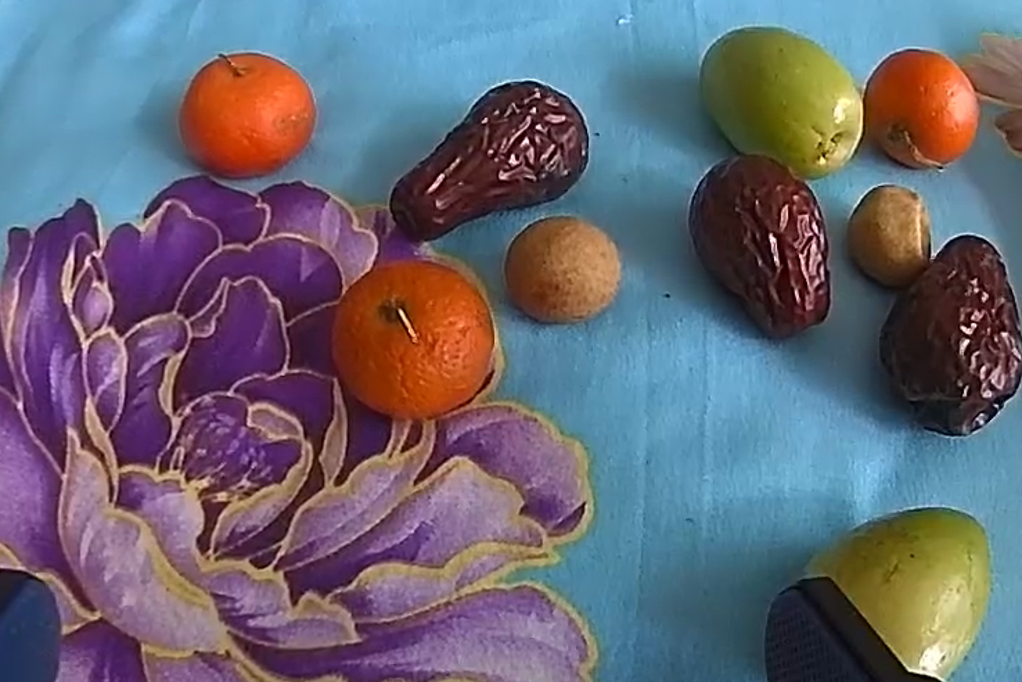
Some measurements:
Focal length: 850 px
the orange at (409, 337)_width ... 3.6 centimetres.
estimated depth of the orange at (409, 337) ... 18.2 centimetres.
dist the wrinkled dark fruit at (956, 350) to the green fruit at (778, 93) ... 8.5 centimetres.
